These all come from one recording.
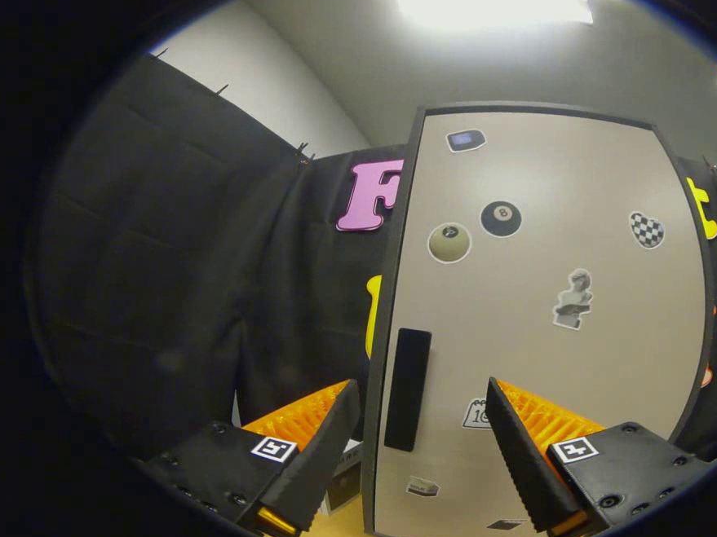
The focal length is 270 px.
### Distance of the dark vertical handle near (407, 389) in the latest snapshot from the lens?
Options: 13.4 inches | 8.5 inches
8.5 inches

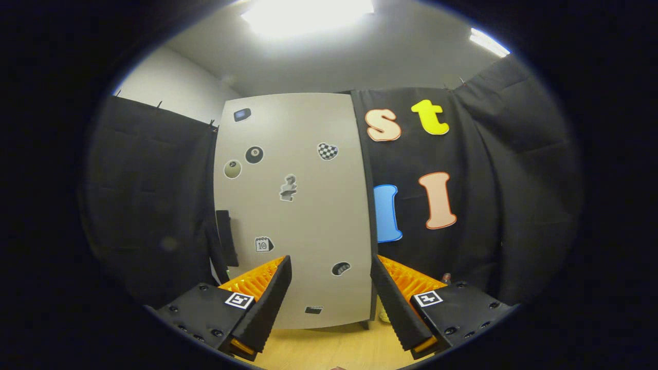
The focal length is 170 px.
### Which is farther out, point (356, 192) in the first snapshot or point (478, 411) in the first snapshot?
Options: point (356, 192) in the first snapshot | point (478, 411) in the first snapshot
point (356, 192) in the first snapshot

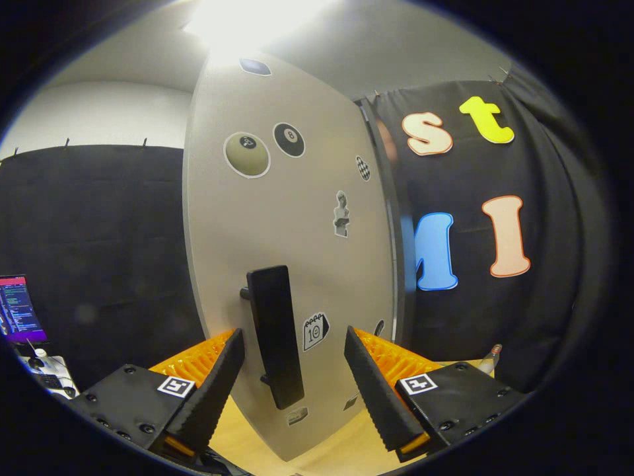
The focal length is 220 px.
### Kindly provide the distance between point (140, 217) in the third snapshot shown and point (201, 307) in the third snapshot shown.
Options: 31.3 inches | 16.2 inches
31.3 inches

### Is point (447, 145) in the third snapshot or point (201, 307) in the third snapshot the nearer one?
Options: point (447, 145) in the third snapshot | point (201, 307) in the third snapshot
point (201, 307) in the third snapshot

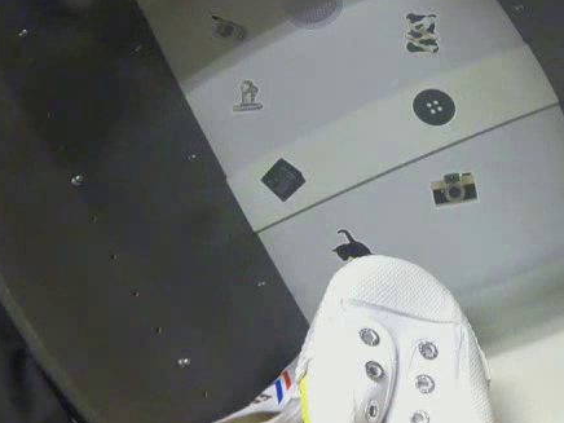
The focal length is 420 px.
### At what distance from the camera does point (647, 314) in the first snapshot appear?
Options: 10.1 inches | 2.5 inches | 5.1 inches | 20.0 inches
5.1 inches

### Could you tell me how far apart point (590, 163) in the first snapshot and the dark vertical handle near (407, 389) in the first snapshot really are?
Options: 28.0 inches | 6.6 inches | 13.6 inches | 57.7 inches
13.6 inches

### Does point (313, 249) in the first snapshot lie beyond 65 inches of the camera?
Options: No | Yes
No

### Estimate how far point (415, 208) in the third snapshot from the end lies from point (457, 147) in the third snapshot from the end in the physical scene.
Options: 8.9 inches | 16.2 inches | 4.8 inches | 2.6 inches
16.2 inches

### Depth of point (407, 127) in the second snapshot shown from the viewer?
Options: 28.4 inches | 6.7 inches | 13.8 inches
28.4 inches

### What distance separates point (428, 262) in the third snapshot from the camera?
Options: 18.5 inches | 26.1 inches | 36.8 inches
26.1 inches

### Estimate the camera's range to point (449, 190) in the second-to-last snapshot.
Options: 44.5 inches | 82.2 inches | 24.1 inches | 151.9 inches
24.1 inches

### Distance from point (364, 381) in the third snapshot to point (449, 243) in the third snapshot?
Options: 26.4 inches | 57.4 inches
26.4 inches

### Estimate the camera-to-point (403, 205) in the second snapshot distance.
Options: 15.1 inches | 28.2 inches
28.2 inches

